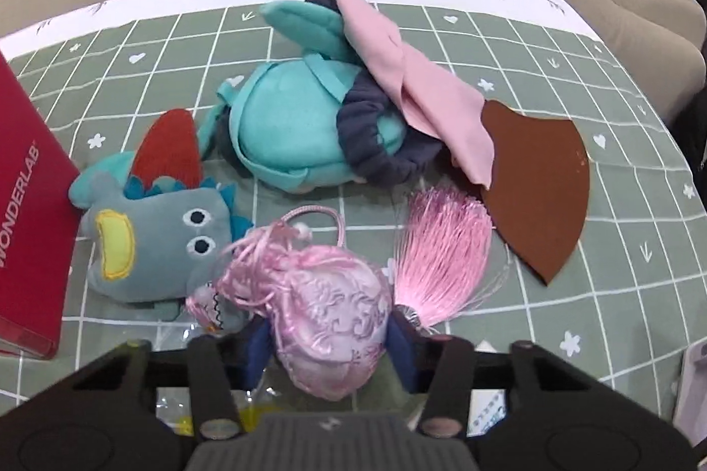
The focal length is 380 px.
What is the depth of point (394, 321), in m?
0.12
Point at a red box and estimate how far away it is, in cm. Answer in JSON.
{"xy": [10, 224], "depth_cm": 12.8}
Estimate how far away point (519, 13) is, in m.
0.33
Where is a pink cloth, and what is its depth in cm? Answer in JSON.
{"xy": [433, 99], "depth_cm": 18.5}
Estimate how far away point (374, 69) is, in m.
0.19
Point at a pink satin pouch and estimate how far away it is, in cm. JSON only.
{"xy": [327, 301], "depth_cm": 12.2}
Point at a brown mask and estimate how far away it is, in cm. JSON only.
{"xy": [537, 199], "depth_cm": 20.3}
